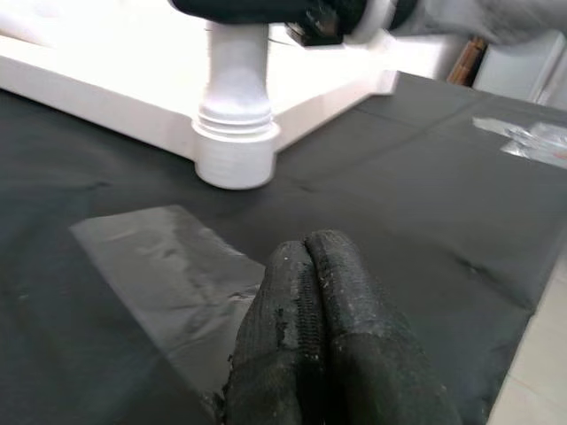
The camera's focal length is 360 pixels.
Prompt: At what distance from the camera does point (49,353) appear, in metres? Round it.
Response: 0.13 metres

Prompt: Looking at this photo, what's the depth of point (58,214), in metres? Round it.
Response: 0.19 metres

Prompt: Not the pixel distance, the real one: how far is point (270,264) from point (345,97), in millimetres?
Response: 365 millimetres

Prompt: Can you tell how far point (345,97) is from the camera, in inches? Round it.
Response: 16 inches

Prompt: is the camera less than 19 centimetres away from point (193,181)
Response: no

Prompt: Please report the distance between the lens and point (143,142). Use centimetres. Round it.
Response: 29 centimetres

